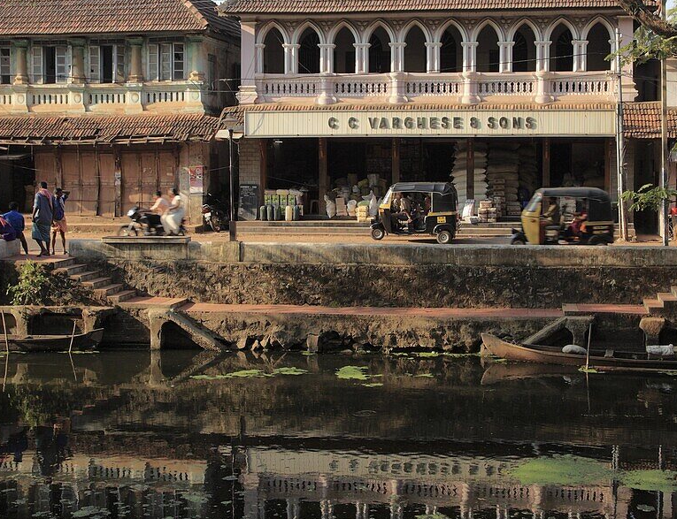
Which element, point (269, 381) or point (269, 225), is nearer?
point (269, 381)

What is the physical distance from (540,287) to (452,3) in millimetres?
9844

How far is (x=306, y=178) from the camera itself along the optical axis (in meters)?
27.5

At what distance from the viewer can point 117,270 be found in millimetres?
19130

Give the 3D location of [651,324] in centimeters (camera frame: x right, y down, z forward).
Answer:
(541, 113, 1644)

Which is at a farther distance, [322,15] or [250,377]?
[322,15]

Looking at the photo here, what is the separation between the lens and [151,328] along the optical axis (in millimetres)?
17669

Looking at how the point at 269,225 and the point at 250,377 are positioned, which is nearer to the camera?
the point at 250,377

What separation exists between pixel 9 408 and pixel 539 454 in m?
7.78

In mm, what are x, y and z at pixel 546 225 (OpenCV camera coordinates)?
(4175, -674, 19121)

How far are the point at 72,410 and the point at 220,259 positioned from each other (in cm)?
529

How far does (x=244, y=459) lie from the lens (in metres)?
12.0

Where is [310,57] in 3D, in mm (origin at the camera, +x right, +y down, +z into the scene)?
(-798, -5675, 26813)

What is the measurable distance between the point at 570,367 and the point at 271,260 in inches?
239

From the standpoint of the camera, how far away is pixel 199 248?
18.9 meters

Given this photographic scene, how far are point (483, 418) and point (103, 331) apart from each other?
782 centimetres

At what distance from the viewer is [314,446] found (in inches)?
489

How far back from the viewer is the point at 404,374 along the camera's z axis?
15.9 m

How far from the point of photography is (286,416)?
13745 mm

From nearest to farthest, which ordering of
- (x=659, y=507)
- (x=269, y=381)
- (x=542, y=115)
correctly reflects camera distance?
1. (x=659, y=507)
2. (x=269, y=381)
3. (x=542, y=115)

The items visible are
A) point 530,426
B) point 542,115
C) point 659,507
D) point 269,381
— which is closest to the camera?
point 659,507

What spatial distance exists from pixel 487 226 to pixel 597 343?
789 cm

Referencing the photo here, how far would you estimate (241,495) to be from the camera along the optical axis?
1077cm
